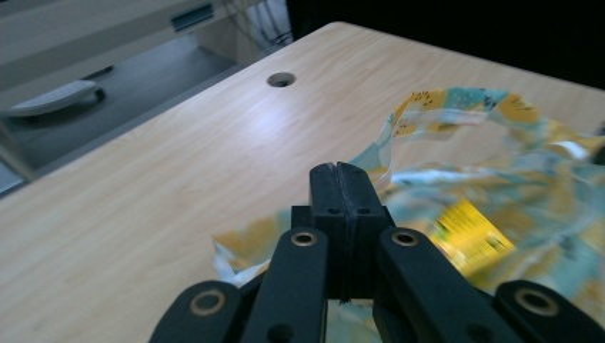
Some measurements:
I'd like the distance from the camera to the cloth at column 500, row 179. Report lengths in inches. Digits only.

8.1

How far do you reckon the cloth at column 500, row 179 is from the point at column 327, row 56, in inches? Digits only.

17.2

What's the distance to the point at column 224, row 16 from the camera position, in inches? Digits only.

58.5

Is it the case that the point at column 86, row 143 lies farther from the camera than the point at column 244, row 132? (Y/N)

Y.

